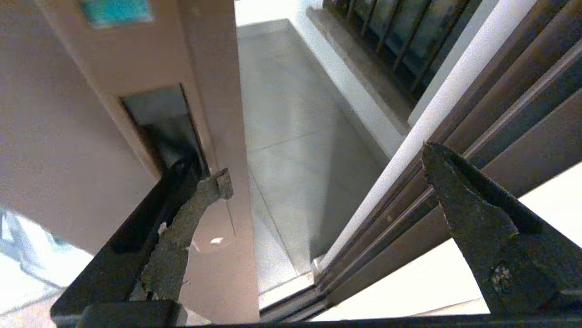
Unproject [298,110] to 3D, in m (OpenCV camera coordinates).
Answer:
(0.021, -0.229, 1.239)

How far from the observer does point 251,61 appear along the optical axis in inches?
52.37

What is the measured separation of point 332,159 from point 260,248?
1.425 feet

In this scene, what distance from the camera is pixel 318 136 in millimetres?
1192

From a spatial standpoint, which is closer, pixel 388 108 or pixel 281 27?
pixel 388 108

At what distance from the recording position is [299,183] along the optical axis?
1.092 metres

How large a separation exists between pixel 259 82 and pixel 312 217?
0.633 metres

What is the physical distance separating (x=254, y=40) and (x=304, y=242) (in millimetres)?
966

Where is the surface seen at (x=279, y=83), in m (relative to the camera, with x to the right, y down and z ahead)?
(-0.062, -0.357, 1.290)

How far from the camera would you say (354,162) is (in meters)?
1.157

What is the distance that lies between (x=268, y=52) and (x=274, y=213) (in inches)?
30.48

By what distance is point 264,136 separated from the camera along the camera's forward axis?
3.816 ft

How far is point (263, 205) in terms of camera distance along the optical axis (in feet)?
3.408

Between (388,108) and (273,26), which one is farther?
(273,26)

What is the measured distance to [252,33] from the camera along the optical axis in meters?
1.407

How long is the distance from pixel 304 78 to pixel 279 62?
0.139m

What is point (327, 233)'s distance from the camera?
102.1 centimetres

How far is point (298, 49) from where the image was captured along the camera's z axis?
139.8 cm

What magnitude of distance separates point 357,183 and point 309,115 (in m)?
0.347

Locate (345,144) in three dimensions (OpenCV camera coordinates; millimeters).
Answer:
(209, -82, 1189)
